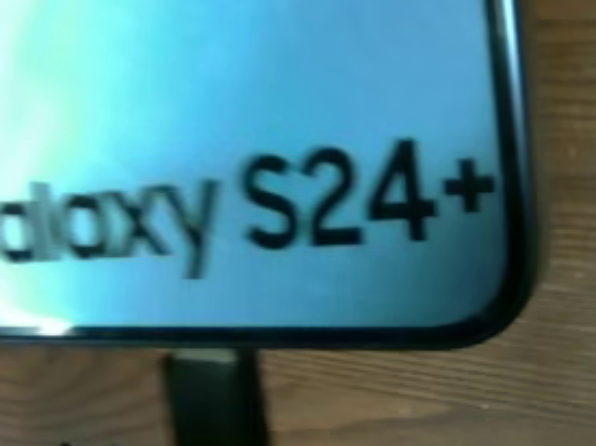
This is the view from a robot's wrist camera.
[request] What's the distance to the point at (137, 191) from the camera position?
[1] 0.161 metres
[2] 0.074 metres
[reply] [2]
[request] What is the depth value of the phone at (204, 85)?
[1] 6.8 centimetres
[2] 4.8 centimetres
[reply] [1]
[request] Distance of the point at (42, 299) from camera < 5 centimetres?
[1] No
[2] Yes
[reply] [1]
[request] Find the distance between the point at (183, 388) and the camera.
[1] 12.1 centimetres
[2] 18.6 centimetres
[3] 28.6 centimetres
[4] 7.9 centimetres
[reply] [4]
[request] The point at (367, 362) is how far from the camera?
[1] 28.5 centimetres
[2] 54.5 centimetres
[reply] [1]
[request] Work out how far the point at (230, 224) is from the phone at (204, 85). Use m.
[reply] 0.013 metres
